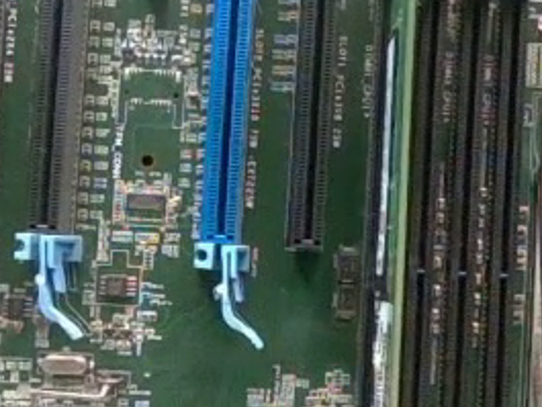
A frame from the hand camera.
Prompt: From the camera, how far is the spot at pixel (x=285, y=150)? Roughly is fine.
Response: Around 20 centimetres.

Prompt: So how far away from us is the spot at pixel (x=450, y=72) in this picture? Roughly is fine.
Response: Close to 20 centimetres.

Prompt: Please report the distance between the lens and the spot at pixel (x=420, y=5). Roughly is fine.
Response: 20 centimetres, roughly.

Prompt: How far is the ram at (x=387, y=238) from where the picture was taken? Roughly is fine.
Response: 18 centimetres, roughly.

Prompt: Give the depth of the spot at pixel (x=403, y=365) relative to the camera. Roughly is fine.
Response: Its depth is about 20 centimetres.

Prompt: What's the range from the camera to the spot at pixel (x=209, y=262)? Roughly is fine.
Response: About 19 centimetres from the camera.

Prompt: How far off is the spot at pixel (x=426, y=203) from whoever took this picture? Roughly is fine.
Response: That's 20 centimetres.

